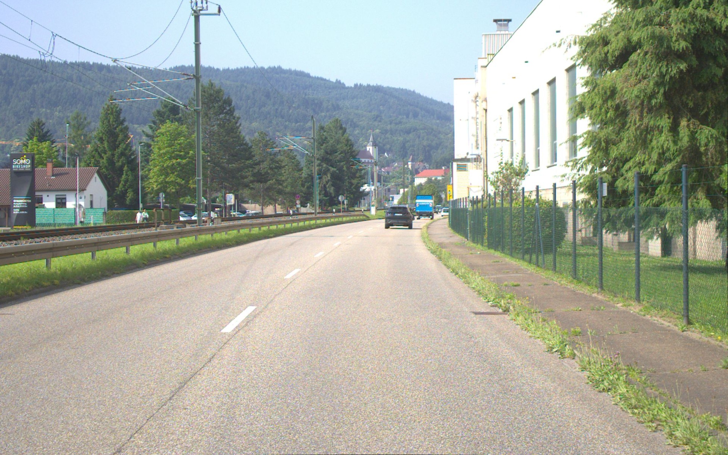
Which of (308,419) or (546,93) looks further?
(546,93)

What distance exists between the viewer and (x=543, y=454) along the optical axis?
8.11 m

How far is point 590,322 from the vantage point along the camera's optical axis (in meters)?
16.4

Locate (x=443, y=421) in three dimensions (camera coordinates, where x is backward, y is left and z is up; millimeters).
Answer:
(-9270, -584, -1409)

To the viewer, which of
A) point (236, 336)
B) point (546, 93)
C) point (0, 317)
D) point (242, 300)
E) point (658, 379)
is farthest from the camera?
point (546, 93)

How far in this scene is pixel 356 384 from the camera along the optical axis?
11182mm

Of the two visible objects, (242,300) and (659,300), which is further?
(242,300)

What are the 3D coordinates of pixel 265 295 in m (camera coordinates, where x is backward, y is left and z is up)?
(-22.02, 1.62, -1.22)

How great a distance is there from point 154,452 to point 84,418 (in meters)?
1.40

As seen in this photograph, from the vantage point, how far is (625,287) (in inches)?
824

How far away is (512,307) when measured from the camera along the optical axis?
64.1 feet

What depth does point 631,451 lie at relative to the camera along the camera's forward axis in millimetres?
8294

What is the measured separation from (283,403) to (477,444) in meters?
2.19

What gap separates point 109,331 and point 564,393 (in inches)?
262

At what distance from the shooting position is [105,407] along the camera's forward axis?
32.0ft

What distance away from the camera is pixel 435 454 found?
8.02m

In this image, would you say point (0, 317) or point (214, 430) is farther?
point (0, 317)

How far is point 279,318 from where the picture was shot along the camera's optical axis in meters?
17.7

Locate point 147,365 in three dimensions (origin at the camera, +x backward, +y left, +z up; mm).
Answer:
(-12337, 2032, -1344)

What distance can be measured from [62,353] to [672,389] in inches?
246

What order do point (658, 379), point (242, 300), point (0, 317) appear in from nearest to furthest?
point (658, 379) → point (0, 317) → point (242, 300)

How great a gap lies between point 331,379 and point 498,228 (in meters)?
31.8

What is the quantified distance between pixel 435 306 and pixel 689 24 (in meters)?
5.79
